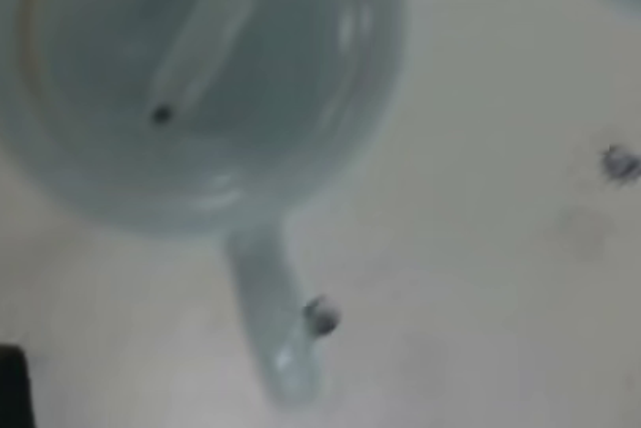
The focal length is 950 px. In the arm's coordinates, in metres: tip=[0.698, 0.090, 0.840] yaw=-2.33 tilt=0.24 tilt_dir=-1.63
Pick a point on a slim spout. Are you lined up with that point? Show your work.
Slim spout: pixel (277, 327)
Spot straight below the gripper: (274, 164)
Offset right in the picture ≈ -0.007 m
Offset up in the picture ≈ -0.008 m
Picture right, in the arm's axes = (cos(yaw), sin(yaw)) = (cos(-2.33), sin(-2.33)) = (-0.688, -0.725)
Picture up, in the arm's axes = (-sin(yaw), cos(yaw)) = (0.725, -0.688)
Move = offset right × picture right + offset up × picture up = -0.007 × (-0.688, -0.725) + (-0.008) × (0.725, -0.688) = (-0.001, 0.011) m
Goal = tip + move = (0.698, 0.090) + (-0.001, 0.011) = (0.697, 0.101) m
Length of the move = √((-0.001)² + 0.011²) = 0.011 m
Lined up (within 0.02 m)? 0.011 < 0.02, so yes
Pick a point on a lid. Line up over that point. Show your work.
Lid: pixel (196, 35)
Spot straight below the gripper: (274, 164)
Offset right in the picture ≈ -0.019 m
Offset up in the picture ≈ 0.042 m
Picture right, in the arm's axes = (cos(yaw), sin(yaw)) = (cos(-2.33), sin(-2.33)) = (-0.688, -0.725)
Picture up, in the arm's axes = (-sin(yaw), cos(yaw)) = (0.725, -0.688)
Move = offset right × picture right + offset up × picture up = -0.019 × (-0.688, -0.725) + 0.042 × (0.725, -0.688) = (0.044, -0.015) m
Goal = tip + move = (0.698, 0.090) + (0.044, -0.015) = (0.742, 0.075) m
Length of the move = √(0.044² + (-0.015)²) = 0.046 m
Lined up already (within 0.02 m)? 0.046 ≥ 0.02, so no
